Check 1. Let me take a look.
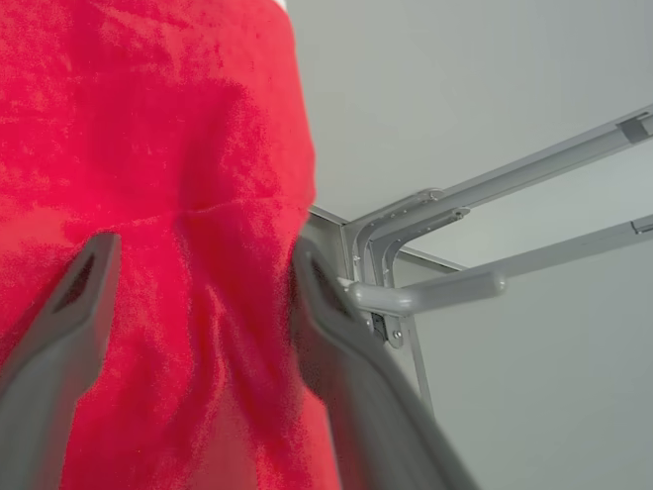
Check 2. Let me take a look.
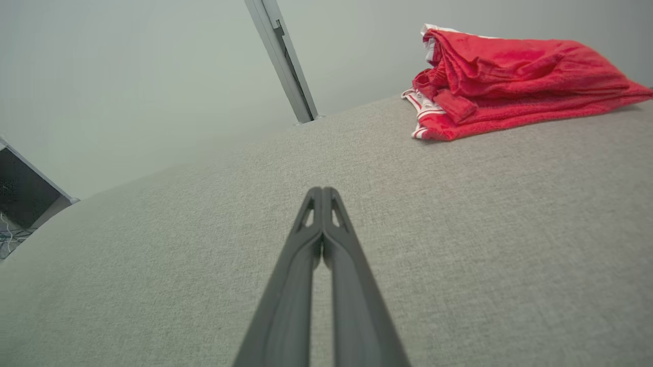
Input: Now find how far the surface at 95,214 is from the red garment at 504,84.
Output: 63.1cm.
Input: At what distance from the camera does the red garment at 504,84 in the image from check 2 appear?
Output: 24.0cm.
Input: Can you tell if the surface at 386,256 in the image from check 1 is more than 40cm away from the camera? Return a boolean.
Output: True
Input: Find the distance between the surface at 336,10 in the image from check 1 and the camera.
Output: 45.2cm.
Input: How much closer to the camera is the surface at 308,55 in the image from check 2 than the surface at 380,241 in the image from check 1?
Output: 22.8cm.
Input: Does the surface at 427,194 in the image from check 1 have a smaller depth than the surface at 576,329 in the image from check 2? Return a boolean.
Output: False
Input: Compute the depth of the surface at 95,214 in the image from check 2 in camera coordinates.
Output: 43.1cm.
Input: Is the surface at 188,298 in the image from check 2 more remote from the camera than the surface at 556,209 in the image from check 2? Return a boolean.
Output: True
